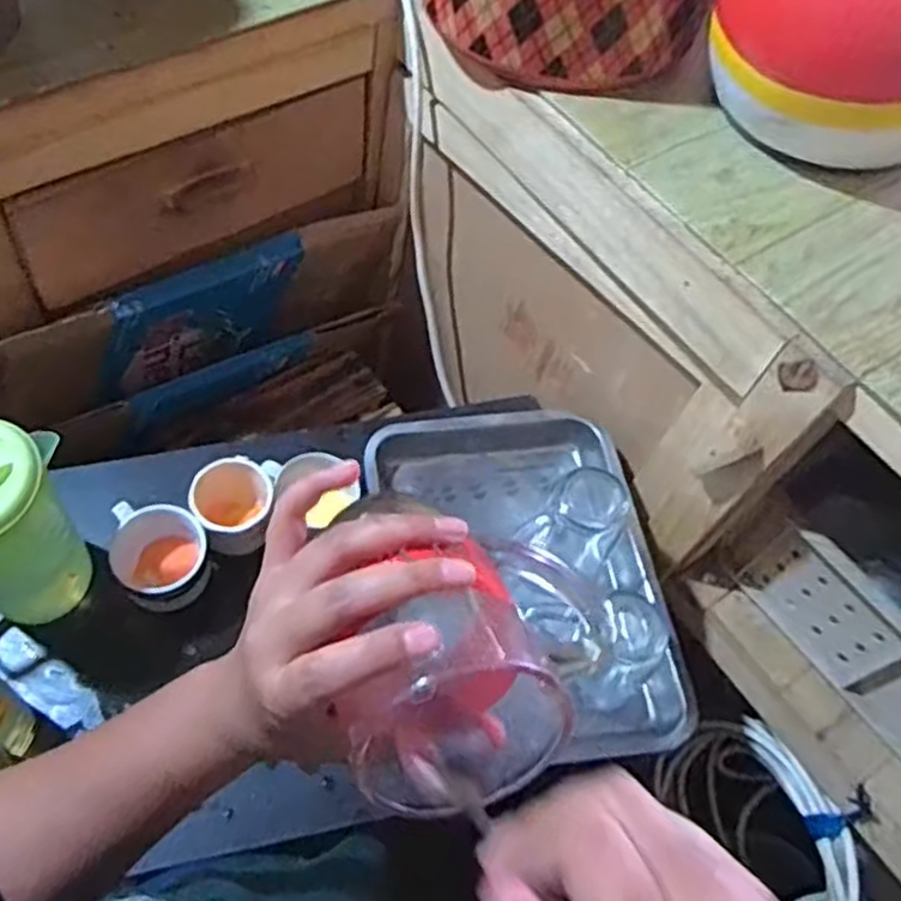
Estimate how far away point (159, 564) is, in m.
0.74
